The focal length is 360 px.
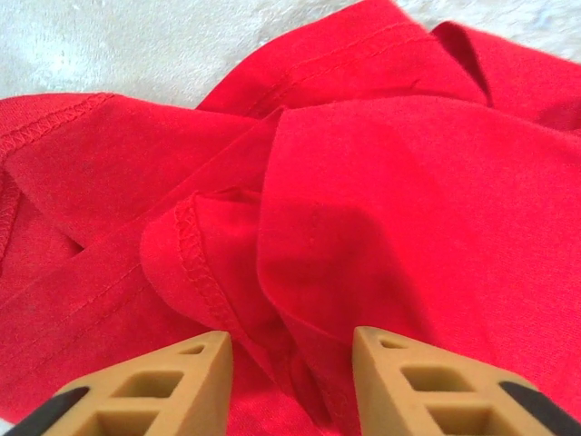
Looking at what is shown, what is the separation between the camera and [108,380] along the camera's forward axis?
0.07 meters

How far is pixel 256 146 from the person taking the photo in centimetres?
12.0

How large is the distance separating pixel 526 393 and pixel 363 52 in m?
0.10

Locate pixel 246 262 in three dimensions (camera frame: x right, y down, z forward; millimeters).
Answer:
(-11, 13, 98)

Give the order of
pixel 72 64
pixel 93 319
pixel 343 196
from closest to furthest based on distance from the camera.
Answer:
1. pixel 343 196
2. pixel 93 319
3. pixel 72 64

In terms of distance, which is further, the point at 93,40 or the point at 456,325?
the point at 93,40

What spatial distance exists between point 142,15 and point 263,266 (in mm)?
113

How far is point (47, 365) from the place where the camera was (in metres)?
0.11

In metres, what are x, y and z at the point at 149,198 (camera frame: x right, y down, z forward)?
(-0.047, -0.006, 0.120)

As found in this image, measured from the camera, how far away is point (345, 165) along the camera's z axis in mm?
92

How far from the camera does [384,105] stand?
9.9 centimetres

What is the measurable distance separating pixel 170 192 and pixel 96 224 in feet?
0.09

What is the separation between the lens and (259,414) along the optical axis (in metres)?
0.11

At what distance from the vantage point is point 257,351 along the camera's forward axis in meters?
0.10

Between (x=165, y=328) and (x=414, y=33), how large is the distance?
121mm

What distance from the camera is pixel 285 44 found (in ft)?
0.38

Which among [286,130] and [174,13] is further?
[174,13]

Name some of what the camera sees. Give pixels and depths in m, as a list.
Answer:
- red fabric (381,182): 0.094 m
